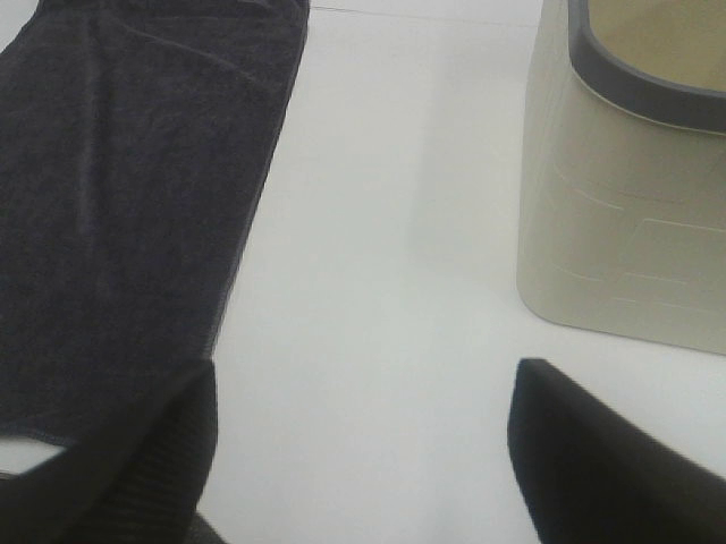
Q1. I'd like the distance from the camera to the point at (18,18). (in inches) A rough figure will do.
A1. Around 23 inches.

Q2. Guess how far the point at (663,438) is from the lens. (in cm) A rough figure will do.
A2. Around 35 centimetres.

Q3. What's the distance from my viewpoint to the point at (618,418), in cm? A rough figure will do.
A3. Around 9 centimetres.

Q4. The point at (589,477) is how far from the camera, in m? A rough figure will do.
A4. Around 0.09 metres.

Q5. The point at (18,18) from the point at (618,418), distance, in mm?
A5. Around 684 millimetres.

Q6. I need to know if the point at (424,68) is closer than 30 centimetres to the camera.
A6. No.

